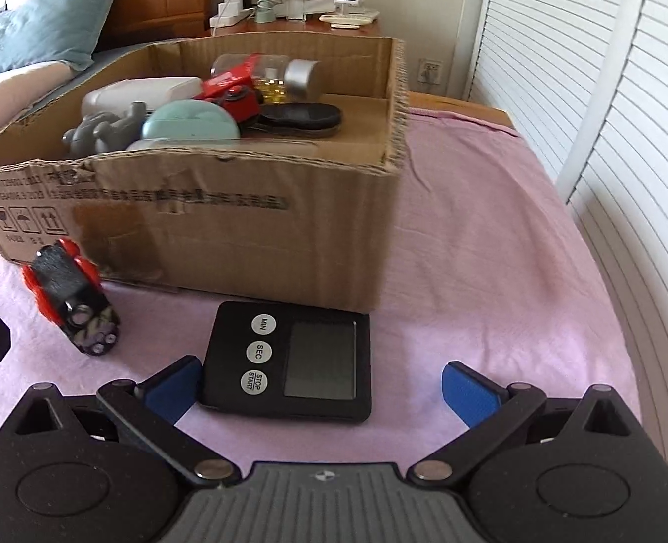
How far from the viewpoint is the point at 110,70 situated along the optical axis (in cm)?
24.8

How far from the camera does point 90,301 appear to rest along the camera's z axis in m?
0.124

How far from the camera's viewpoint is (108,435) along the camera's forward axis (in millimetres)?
75

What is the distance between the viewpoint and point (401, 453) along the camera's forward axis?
129mm

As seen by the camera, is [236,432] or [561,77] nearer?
[236,432]

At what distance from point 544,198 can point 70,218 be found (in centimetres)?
30.3

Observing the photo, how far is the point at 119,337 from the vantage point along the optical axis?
156 millimetres

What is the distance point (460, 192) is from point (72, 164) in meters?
0.229

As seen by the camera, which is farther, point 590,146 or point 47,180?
point 590,146

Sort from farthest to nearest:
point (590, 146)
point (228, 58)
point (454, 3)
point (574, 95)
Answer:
1. point (454, 3)
2. point (574, 95)
3. point (590, 146)
4. point (228, 58)

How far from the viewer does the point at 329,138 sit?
245mm

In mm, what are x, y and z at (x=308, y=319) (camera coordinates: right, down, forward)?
(-11, 21, 158)

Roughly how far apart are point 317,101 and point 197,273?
0.656 feet

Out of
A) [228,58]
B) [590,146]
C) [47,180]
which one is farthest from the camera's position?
[590,146]

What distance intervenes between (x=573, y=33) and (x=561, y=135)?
0.204 meters

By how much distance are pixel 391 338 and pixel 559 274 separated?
0.112 meters

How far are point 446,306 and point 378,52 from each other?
0.786 feet

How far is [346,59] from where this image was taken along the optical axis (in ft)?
0.967

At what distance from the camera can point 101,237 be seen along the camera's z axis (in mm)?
147

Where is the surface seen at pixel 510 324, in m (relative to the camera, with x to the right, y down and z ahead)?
(0.088, 0.026, 0.169)

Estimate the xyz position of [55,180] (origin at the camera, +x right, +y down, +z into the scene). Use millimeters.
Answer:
(-121, -40, 124)

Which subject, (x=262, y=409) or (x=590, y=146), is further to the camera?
(x=590, y=146)

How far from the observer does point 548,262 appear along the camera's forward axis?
7.66 inches
